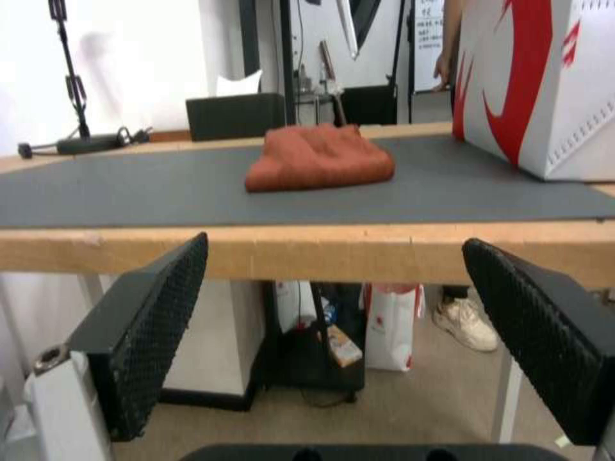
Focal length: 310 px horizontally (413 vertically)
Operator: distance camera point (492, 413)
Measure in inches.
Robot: 40.9 inches
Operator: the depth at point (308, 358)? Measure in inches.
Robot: 46.9 inches
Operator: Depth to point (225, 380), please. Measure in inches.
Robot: 43.9 inches
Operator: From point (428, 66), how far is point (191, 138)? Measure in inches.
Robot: 81.7 inches
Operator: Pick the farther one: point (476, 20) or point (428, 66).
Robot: point (428, 66)
